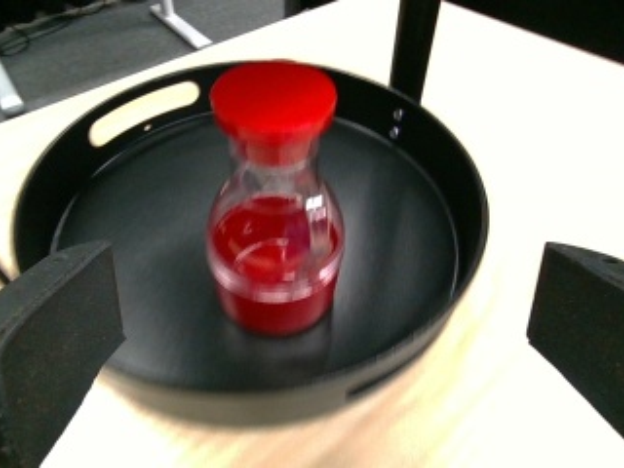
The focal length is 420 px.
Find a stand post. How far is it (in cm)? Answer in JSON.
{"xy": [412, 45], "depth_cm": 25.0}
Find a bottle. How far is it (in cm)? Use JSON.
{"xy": [277, 199], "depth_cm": 16.2}
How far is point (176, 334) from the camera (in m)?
0.213
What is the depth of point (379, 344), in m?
0.207
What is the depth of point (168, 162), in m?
0.301
